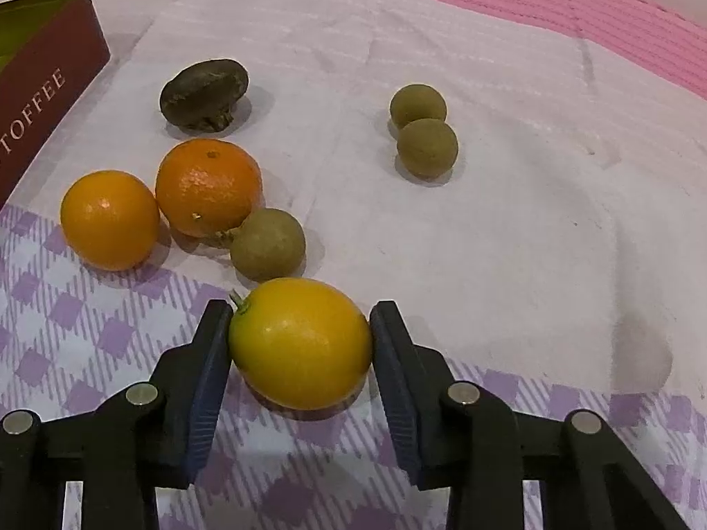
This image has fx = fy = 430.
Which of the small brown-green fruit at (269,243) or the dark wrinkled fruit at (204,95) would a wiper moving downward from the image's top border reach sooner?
the dark wrinkled fruit
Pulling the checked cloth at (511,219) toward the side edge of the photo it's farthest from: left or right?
left
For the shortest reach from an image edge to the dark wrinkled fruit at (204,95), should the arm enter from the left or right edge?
left
